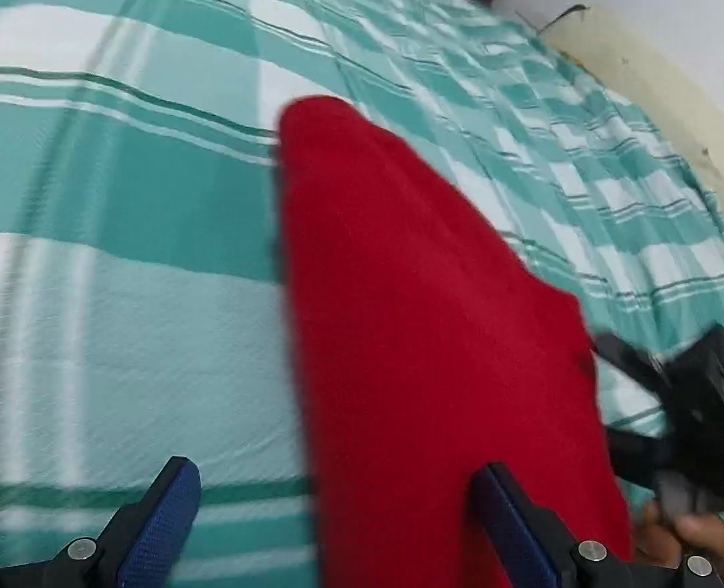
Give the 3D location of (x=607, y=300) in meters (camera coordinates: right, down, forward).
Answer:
(0.299, -0.003, 0.441)

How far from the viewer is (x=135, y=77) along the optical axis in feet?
0.544

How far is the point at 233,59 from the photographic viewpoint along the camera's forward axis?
0.228 m

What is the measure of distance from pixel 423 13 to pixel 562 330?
949mm

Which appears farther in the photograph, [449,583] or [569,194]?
[569,194]

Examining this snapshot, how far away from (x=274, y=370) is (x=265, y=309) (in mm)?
23

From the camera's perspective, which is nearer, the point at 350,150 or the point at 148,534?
the point at 148,534

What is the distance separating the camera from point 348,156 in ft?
0.587

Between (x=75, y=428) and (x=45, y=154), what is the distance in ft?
0.345

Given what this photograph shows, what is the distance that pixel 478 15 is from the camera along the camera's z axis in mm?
1151

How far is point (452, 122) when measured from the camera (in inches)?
16.80

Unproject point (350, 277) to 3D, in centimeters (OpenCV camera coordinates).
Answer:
(-0.4, -0.6, 14.4)

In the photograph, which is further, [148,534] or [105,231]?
[105,231]

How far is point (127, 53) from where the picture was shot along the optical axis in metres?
0.172

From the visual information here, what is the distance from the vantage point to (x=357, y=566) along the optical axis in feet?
0.330

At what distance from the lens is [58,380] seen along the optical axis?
8.7 cm

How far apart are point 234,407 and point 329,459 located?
33mm

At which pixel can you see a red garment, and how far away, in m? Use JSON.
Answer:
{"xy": [409, 348], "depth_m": 0.134}
